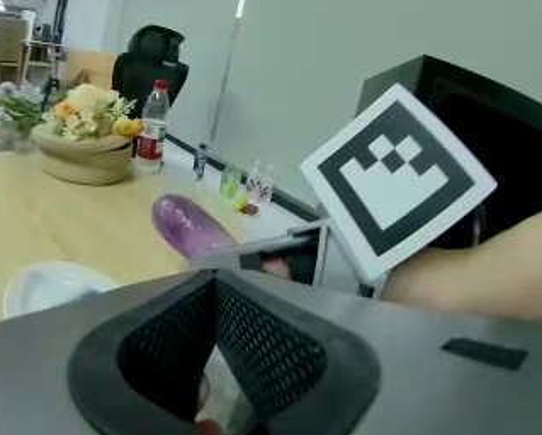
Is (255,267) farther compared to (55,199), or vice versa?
(55,199)

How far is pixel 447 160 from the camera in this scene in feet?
0.330

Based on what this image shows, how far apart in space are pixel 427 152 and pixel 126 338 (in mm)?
128

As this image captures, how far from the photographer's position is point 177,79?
3.746 ft

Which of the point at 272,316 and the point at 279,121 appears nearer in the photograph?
the point at 272,316

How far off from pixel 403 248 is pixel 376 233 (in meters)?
0.013

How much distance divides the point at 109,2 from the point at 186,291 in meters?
3.122

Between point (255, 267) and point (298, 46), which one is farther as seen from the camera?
point (298, 46)

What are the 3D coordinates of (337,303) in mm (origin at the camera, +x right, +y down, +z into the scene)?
(24, 31, 95)

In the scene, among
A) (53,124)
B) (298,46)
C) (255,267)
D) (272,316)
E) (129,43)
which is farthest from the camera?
(298,46)

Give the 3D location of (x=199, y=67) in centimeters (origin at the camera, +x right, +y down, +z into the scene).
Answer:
(-43.8, -96.9, 142.4)

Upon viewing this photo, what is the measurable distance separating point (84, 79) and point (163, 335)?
304.8 cm

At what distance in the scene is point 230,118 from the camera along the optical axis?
4.555ft

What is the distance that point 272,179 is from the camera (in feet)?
4.290

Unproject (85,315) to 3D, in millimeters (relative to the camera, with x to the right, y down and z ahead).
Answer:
(-56, 35, 70)

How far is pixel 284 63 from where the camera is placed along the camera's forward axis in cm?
111.8

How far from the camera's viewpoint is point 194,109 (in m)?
1.539

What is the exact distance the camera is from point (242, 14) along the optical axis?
3.778 ft

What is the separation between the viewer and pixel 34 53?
2.093 metres

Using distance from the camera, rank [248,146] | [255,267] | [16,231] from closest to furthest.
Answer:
[255,267], [16,231], [248,146]

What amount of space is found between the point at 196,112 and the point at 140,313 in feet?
5.513

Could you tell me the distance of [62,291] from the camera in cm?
23.0

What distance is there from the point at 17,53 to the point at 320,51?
13.247ft
